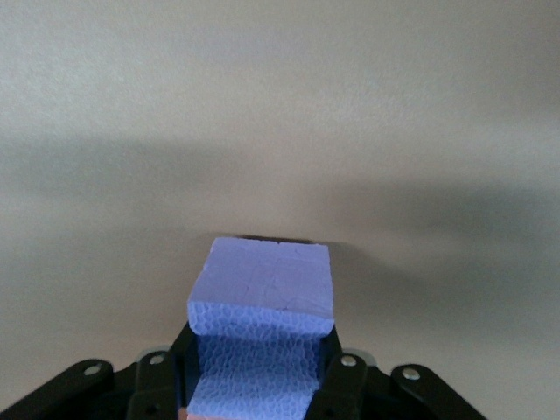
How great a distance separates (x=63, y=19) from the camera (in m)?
0.175

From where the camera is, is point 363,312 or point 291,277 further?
point 363,312

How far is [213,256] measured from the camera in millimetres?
158

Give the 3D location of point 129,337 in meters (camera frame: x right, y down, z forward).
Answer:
(-0.097, 0.079, 0.215)

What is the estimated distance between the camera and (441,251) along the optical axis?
0.684ft

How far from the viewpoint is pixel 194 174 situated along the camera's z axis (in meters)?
0.194

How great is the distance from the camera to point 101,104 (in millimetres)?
185

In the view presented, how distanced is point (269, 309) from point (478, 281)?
0.506 ft

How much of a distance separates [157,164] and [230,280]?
90 millimetres

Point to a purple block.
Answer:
(262, 329)

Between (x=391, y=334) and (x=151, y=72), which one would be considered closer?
(x=151, y=72)

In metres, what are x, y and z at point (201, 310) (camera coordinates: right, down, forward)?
(-0.031, 0.037, 0.129)

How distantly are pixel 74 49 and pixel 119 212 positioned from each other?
90 millimetres

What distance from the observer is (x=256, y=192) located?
0.198m

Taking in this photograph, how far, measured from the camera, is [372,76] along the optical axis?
0.610ft

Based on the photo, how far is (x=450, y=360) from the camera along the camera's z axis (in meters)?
0.225

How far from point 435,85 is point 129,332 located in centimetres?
23.6

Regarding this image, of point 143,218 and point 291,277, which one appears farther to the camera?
point 143,218
